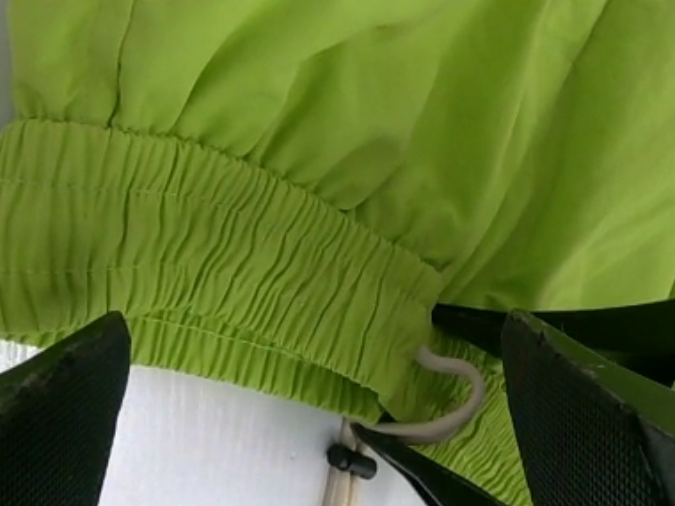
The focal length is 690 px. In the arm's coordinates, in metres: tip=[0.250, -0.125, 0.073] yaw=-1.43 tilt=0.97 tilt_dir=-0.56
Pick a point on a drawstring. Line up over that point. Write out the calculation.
Drawstring: pixel (340, 498)
Going straight down, the gripper lands at: (176, 280)
Gap right in the image: about 0.080 m
Gap up in the image: about -0.107 m
Image right, in the arm's axes = (cos(yaw), sin(yaw)) = (cos(-1.43), sin(-1.43)) = (0.140, -0.990)
Image up, in the arm's axes = (-sin(yaw), cos(yaw)) = (0.990, 0.140)
Move = gap right * image right + gap up * image up = 0.080 * (0.140, -0.990) + (-0.107) * (0.990, 0.140) = (-0.095, -0.094) m
New position = tip + move = (0.250, -0.125) + (-0.095, -0.094) = (0.155, -0.219) m
Distance to move = sqrt((-0.095)^2 + (-0.094)^2) = 0.134 m
Lined up already (within 0.02 m)? 0.134 >= 0.02, so no
